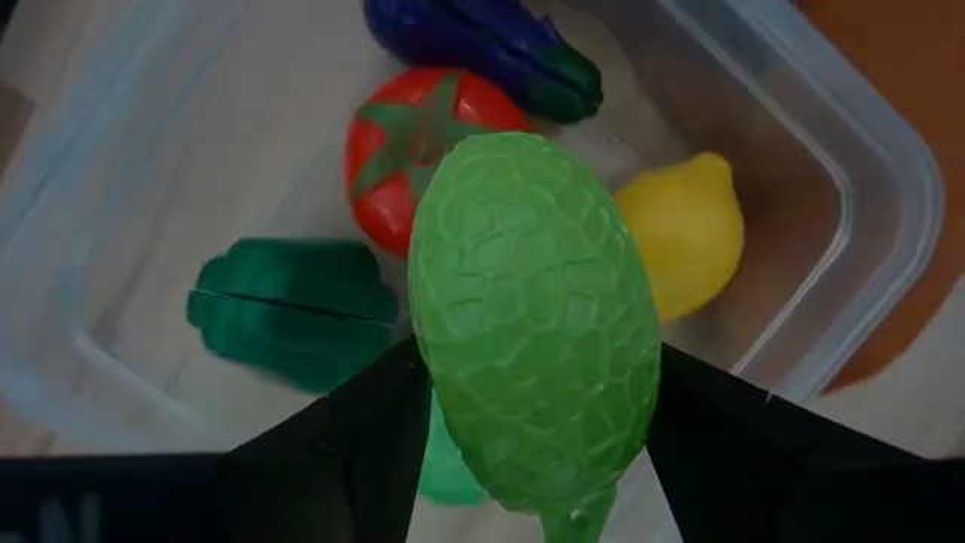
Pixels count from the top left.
Prompt: Which is nearer to bumping into the bottom border of the picture: the tupperware or the dark purple eggplant?
Response: the tupperware

Prompt: If the items were numbered upward starting from the bottom of the picture, which of the yellow lemon or the red tomato at [389, 144] gets the smaller number?
Response: the yellow lemon

Prompt: Is more or less of the yellow lemon found on the photo's left half than on its right half?
Response: less

Prompt: A gripper sweeps horizontally across the image from the left edge to the right edge. Which does it pass first, the tupperware or the yellow lemon?
Response: the yellow lemon

Prompt: If only the right half of the picture were blacked out, would the tupperware be mostly blacked out too?
Response: yes

Prompt: Would pushing the dark purple eggplant to the right, as seen from the camera, move it toward the dark green pepper at [288, 308]?
Response: no

